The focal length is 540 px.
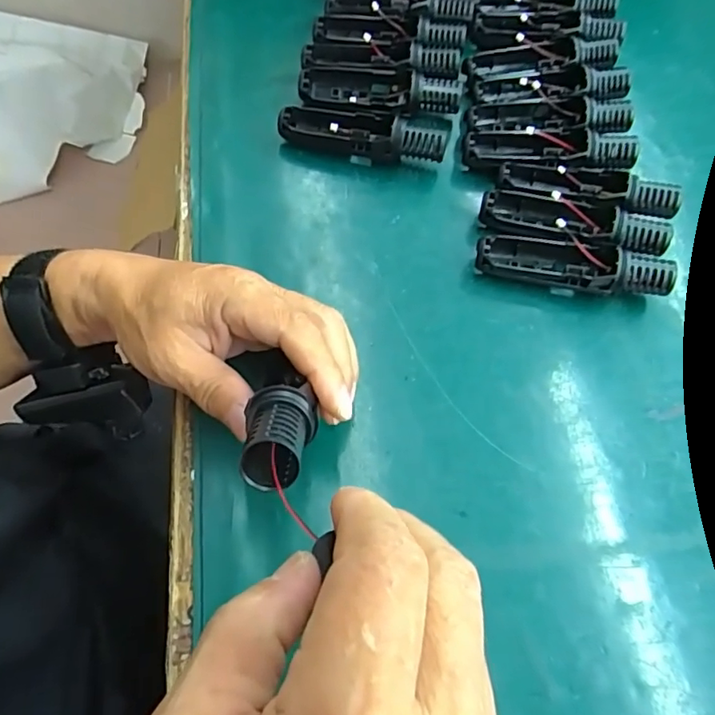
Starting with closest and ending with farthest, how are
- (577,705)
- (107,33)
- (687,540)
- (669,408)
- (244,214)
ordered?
1. (577,705)
2. (687,540)
3. (669,408)
4. (244,214)
5. (107,33)

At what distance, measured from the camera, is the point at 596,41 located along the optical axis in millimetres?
436

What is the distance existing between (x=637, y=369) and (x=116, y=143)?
1.438 metres

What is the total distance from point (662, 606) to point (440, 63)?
39.6 centimetres

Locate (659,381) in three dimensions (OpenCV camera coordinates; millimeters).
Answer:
(187, 15, 337)

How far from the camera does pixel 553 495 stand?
308 mm

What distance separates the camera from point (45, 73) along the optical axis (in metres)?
1.251

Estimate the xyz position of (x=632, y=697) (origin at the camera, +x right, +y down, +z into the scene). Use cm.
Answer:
(13.4, 16.6, 26.5)

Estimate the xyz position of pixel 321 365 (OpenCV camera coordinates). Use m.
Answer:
(-0.016, 0.004, 0.248)

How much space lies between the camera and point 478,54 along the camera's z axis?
43.8 cm

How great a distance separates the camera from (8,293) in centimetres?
29.0

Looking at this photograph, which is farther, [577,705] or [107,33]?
[107,33]

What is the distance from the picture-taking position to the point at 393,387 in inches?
13.09

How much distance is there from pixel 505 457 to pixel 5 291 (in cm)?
29.2

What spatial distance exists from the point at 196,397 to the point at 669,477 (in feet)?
0.874

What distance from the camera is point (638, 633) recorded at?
277 mm

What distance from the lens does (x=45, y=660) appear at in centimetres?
28.8

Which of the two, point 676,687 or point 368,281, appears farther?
point 368,281

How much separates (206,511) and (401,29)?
392 millimetres

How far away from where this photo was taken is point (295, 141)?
408mm

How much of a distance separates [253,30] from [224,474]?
1.268 feet

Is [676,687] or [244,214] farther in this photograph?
[244,214]

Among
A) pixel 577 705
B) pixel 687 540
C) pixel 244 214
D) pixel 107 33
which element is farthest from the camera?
pixel 107 33
